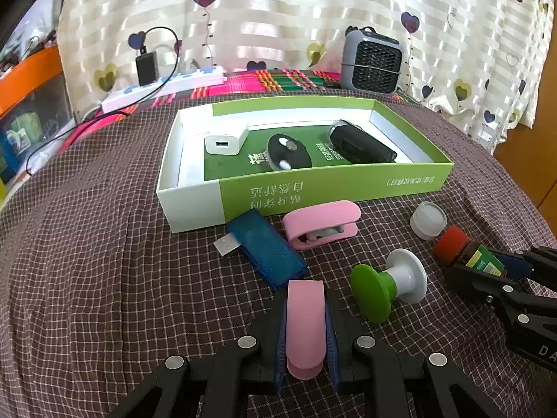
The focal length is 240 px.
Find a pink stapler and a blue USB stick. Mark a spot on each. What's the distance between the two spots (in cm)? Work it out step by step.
Pink stapler: pixel (323, 223), depth ≈ 13.8 cm
Blue USB stick: pixel (265, 248), depth ≈ 13.0 cm
Difference across the image ≈ 3.5 cm
Depth difference = 13.8 − 13.0 = 0.8 cm
Distance = √(difference across the image² + depth difference²) = √(3.5² + 0.8²) = 3.6 cm
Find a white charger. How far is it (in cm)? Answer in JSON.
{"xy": [225, 143], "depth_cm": 19.5}
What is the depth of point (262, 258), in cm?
12.6
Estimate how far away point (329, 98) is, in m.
0.246
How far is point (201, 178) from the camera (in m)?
0.176
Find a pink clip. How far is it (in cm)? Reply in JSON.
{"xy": [305, 328], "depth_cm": 9.8}
